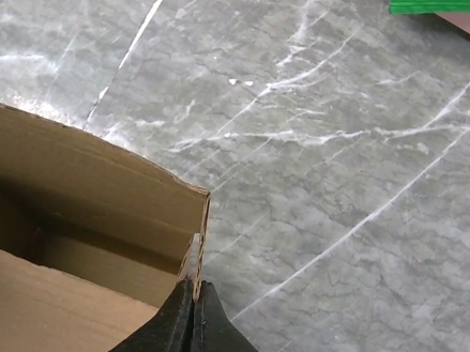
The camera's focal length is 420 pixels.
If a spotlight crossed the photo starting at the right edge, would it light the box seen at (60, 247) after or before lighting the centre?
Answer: After.
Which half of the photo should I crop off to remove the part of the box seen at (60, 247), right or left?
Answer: Left.
